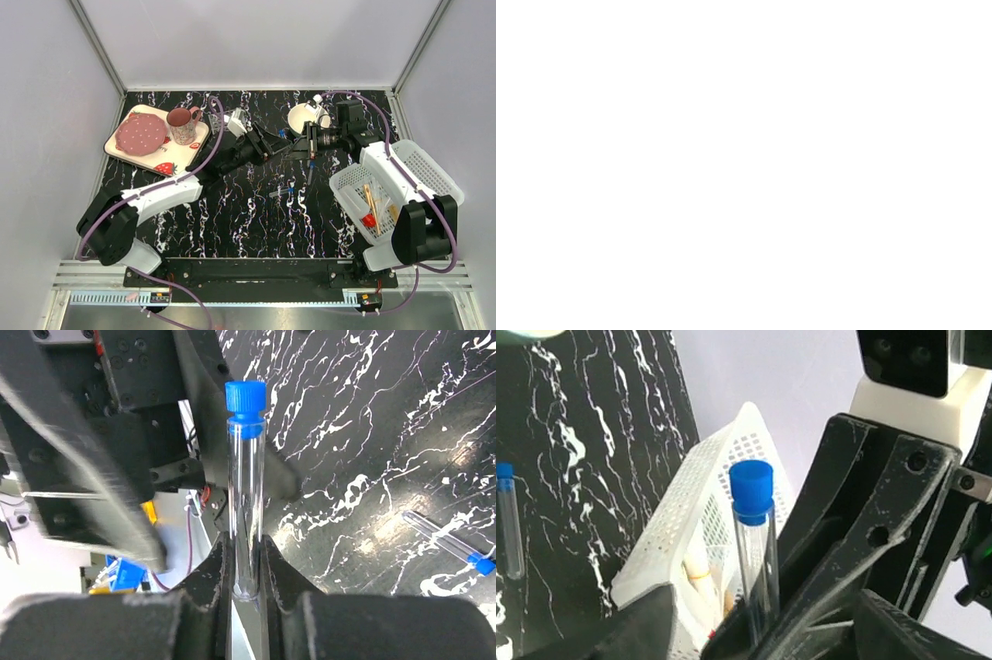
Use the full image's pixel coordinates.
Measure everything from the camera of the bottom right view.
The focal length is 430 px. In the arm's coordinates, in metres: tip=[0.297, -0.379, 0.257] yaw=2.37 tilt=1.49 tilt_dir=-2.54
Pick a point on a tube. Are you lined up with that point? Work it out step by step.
Tube: pixel (755, 556)
Where the gripper would land if lowered vertically: (764, 599)
Error right in the picture ~ -0.019 m
Error up in the picture ~ 0.007 m
Picture right, in the arm's axes = (cos(yaw), sin(yaw)) = (cos(2.37), sin(2.37)) = (-0.717, 0.697)
Picture up, in the arm's axes = (-sin(yaw), cos(yaw)) = (-0.697, -0.717)
Move = error right * picture right + error up * picture up = -0.019 * (-0.717, 0.697) + 0.007 * (-0.697, -0.717) = (0.009, -0.018) m
New position = tip + move = (0.297, -0.379) + (0.009, -0.018) = (0.306, -0.397) m
Distance to move = sqrt(0.009**2 + (-0.018)**2) = 0.02012 m
Lined up (within 0.02 m)? 0.02012 >= 0.02, so no
